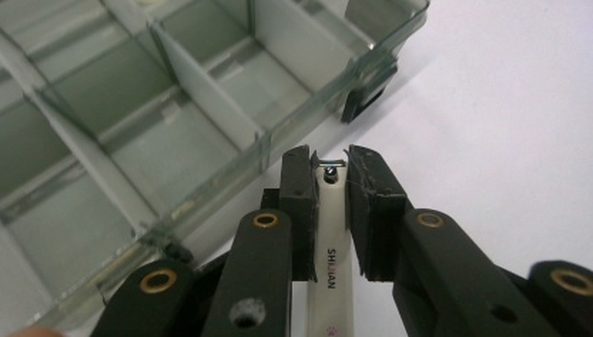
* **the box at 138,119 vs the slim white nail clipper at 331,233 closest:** the slim white nail clipper
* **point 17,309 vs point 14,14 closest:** point 17,309
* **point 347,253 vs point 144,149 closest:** point 347,253
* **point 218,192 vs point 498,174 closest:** point 218,192
